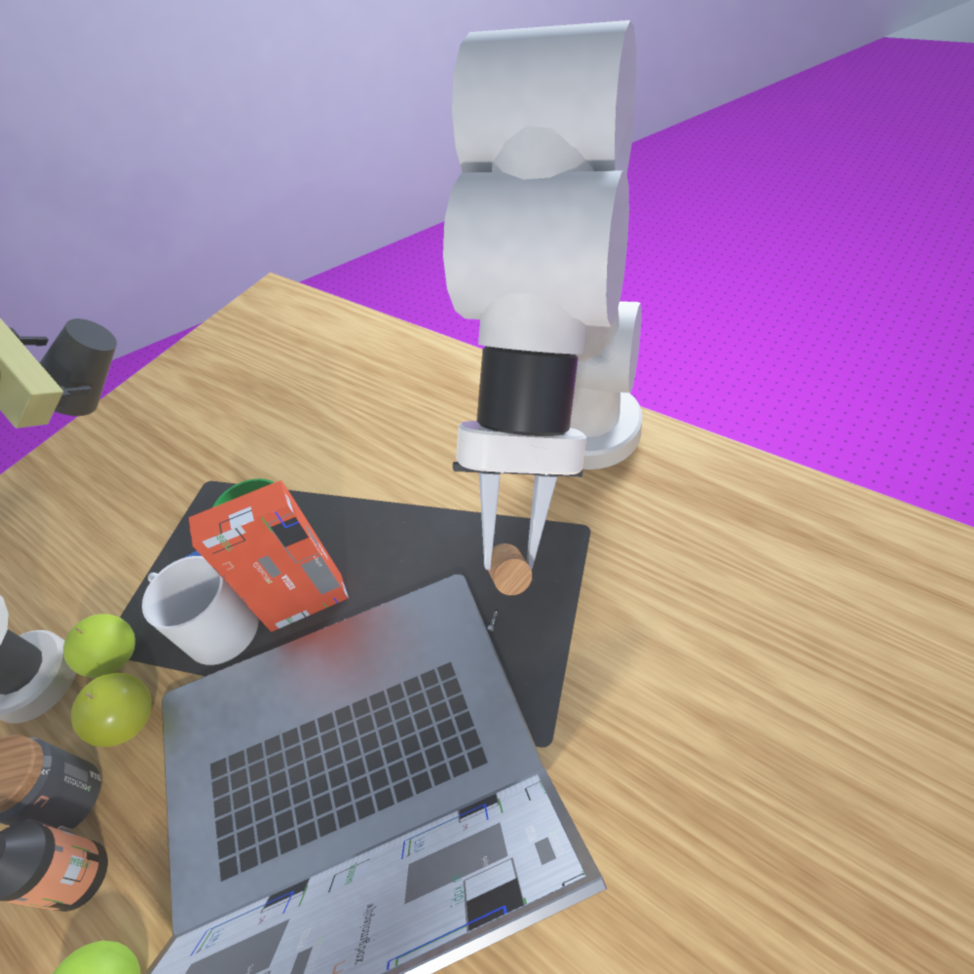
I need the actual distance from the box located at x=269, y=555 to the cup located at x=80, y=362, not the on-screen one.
It comes to 0.44 metres.
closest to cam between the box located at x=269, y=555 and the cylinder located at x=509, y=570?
The cylinder is closer to the camera.
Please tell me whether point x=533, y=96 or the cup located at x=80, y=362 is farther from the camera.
Looks like the cup located at x=80, y=362.
